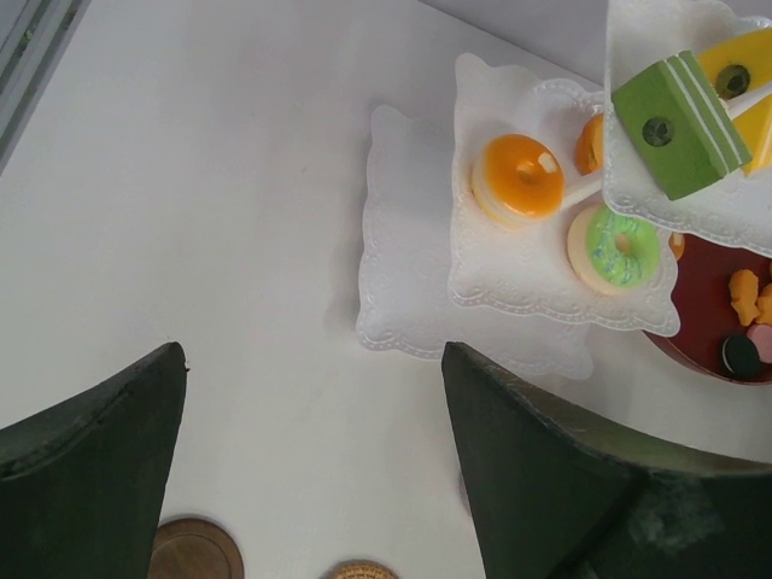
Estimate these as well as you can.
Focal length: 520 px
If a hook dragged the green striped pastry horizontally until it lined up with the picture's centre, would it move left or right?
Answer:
left
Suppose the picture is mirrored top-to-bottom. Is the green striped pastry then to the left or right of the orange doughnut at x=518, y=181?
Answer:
right
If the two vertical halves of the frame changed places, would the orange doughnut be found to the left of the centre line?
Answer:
yes
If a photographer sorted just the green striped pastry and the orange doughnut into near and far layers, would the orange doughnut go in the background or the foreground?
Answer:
the background
